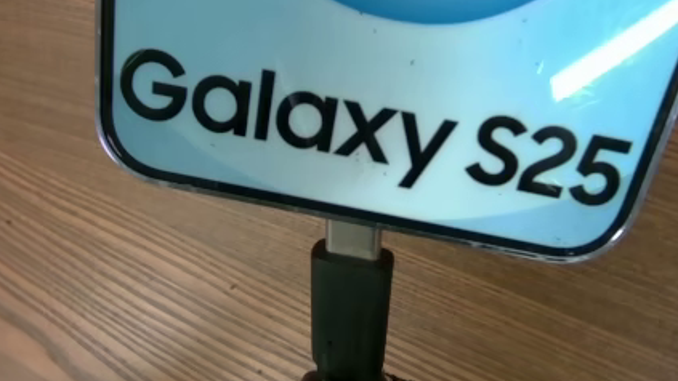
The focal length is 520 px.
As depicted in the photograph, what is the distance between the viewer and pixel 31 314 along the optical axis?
384 millimetres

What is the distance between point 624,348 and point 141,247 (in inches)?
11.14

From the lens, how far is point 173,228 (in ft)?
1.081

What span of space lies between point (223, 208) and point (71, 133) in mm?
134

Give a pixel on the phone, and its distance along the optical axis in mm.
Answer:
(399, 63), 58 mm

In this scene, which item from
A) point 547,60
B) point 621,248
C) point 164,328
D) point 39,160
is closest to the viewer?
point 547,60

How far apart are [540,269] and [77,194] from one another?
0.302 meters

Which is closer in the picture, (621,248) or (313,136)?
(313,136)

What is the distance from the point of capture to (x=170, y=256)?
1.087 ft

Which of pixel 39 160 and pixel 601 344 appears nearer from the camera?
pixel 601 344

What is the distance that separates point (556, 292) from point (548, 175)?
207 millimetres

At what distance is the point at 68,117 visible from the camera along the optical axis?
361 mm

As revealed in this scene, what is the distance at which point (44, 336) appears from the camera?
0.380 metres

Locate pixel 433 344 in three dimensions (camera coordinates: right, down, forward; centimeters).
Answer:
(4.9, 8.1, 26.8)

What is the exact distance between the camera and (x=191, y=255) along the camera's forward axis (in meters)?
0.325

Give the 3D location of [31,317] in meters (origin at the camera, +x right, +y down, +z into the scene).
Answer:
(-0.229, 0.095, 0.384)

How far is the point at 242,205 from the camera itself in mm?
309

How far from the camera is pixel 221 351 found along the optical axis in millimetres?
319
